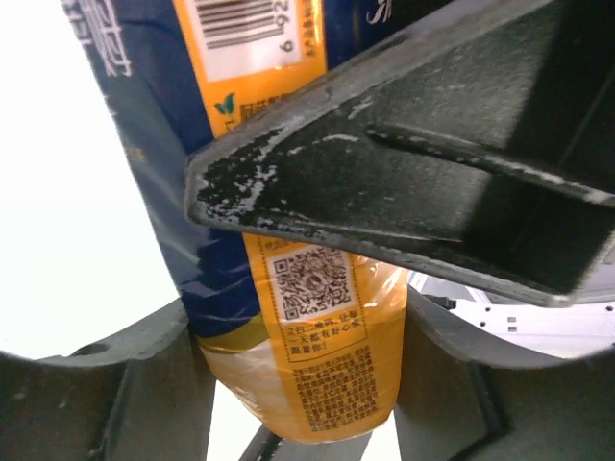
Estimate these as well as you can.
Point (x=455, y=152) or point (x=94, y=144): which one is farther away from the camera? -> point (x=94, y=144)
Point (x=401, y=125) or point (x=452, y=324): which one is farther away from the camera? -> point (x=452, y=324)
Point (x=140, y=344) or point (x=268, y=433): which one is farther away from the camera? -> point (x=268, y=433)
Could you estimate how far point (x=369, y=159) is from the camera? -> 7.0 cm
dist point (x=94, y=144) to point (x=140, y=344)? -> 39.7 cm
